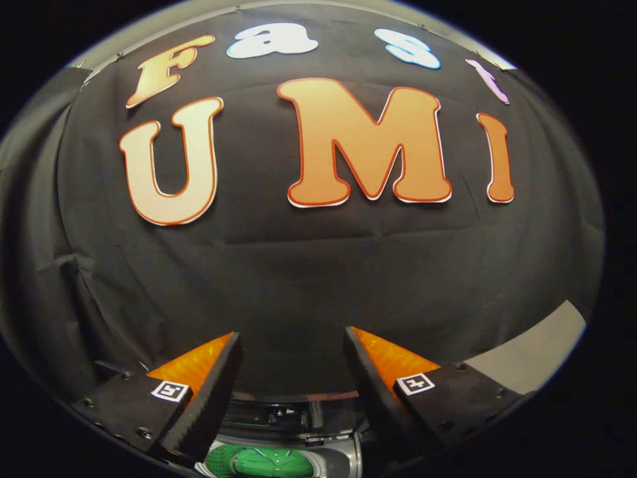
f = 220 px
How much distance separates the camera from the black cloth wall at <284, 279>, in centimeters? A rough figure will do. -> 48
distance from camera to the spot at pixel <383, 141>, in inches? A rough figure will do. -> 16
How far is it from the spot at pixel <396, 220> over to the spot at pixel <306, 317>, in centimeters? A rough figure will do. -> 34
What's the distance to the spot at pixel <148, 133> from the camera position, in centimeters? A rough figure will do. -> 37
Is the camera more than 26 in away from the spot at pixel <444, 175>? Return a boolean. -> False
